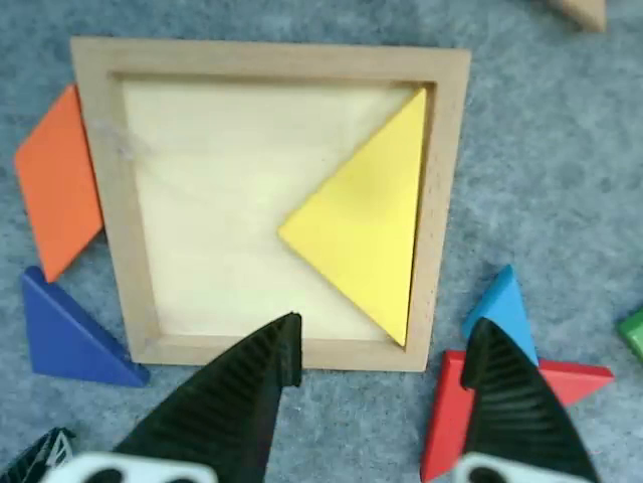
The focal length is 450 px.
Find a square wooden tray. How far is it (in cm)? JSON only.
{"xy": [272, 60], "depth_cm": 14.0}
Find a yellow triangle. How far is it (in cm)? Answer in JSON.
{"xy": [366, 235], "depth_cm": 16.2}
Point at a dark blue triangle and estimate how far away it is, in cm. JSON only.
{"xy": [65, 336], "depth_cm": 18.2}
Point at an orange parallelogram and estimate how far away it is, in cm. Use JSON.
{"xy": [57, 197], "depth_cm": 15.9}
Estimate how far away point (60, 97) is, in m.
0.146
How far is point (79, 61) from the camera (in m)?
0.142
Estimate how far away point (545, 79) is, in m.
0.148
